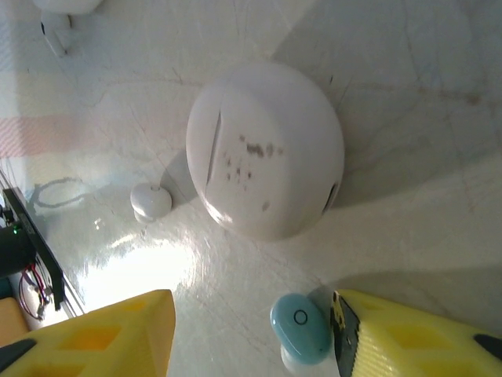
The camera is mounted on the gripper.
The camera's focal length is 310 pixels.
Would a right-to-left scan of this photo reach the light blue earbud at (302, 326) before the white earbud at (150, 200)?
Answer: yes
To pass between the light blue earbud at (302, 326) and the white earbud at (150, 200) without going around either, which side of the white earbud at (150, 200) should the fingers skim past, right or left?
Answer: right
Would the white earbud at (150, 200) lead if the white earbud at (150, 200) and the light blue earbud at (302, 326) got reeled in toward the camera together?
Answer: no
